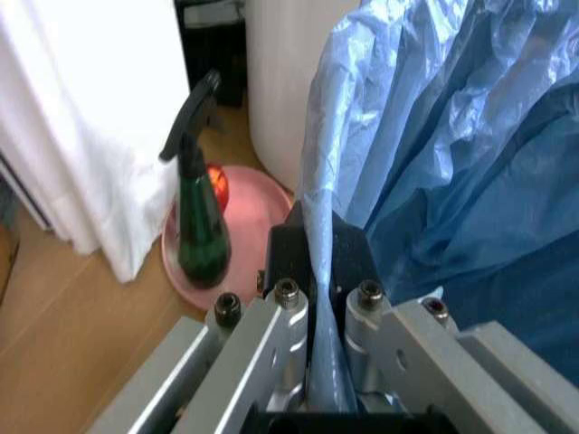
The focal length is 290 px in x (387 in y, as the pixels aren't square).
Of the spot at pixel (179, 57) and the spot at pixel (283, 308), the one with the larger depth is the spot at pixel (179, 57).
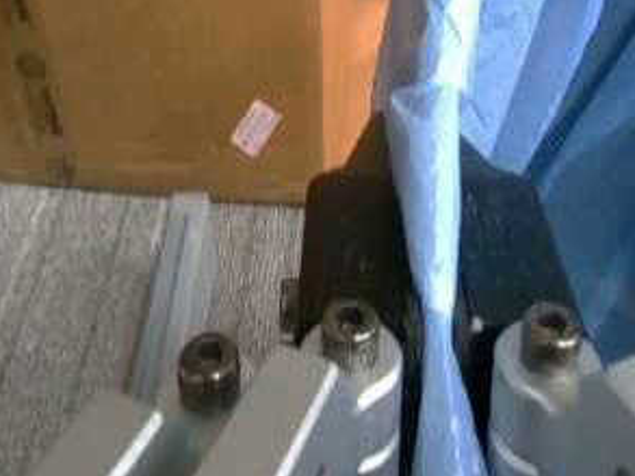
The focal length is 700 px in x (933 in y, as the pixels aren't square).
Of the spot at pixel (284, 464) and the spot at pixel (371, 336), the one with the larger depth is the spot at pixel (371, 336).
